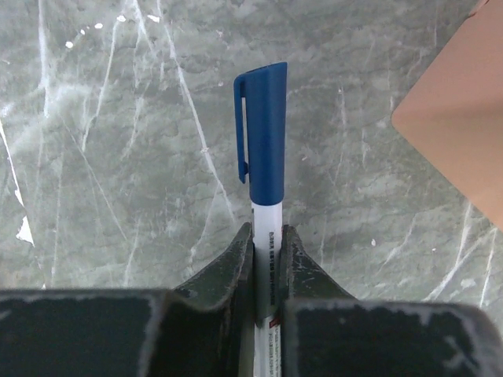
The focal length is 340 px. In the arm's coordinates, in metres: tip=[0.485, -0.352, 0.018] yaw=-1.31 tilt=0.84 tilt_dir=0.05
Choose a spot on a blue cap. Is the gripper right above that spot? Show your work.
Blue cap: at (267, 133)
Spot straight below the gripper: (270, 227)
Gap right in the picture ≈ -0.012 m
Gap up in the picture ≈ 0.037 m
Picture right, in the arm's axes = (cos(yaw), sin(yaw)) = (cos(-1.31), sin(-1.31)) = (0.258, -0.966)
Picture up, in the arm's axes = (-sin(yaw), cos(yaw)) = (0.966, 0.258)
Move = gap right × picture right + gap up × picture up = -0.012 × (0.258, -0.966) + 0.037 × (0.966, 0.258) = (0.033, 0.021) m
Target = tip + move = (0.485, -0.352) + (0.033, 0.021) = (0.518, -0.331) m
Length of the move = √(0.033² + 0.021²) = 0.039 m
Lined up (within 0.02 m)? 0.039 ≥ 0.02, so no
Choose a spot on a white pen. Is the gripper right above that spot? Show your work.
White pen: at (267, 216)
Spot straight below the gripper: (270, 227)
Gap right in the picture ≈ -0.010 m
Gap up in the picture ≈ 0.012 m
Picture right, in the arm's axes = (cos(yaw), sin(yaw)) = (cos(-1.31), sin(-1.31)) = (0.258, -0.966)
Picture up, in the arm's axes = (-sin(yaw), cos(yaw)) = (0.966, 0.258)
Move = gap right × picture right + gap up × picture up = -0.010 × (0.258, -0.966) + 0.012 × (0.966, 0.258) = (0.009, 0.013) m
Target = tip + move = (0.485, -0.352) + (0.009, 0.013) = (0.494, -0.339) m
Length of the move = √(0.009² + 0.013²) = 0.016 m
Lined up (within 0.02 m)? 0.016 < 0.02, so yes
